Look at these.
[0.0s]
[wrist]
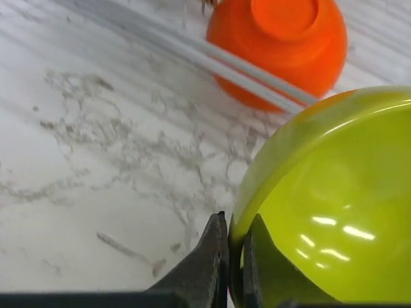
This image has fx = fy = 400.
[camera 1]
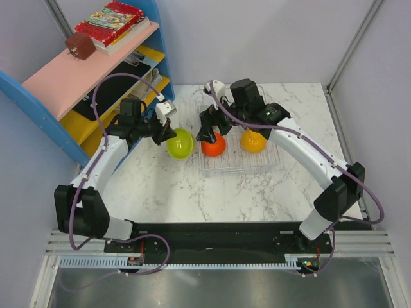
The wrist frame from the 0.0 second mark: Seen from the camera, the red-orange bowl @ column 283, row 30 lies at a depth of 10.4 inches.
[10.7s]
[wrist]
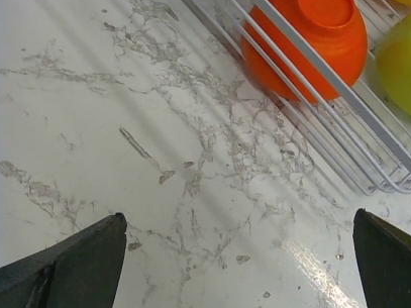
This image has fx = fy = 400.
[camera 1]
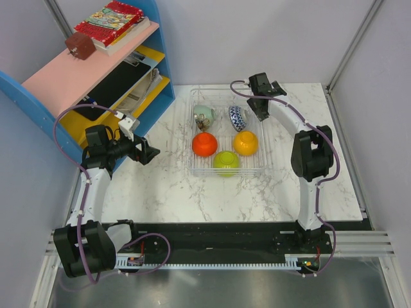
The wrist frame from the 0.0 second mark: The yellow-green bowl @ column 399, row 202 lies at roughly 6.4 inches from the camera.
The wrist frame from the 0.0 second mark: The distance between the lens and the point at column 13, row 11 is 14.7 inches.
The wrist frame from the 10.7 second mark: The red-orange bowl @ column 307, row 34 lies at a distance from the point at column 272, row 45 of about 1.1 inches.
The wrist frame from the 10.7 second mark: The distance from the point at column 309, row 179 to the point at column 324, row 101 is 2.7 inches.
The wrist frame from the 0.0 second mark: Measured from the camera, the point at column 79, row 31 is 14.3 inches away.
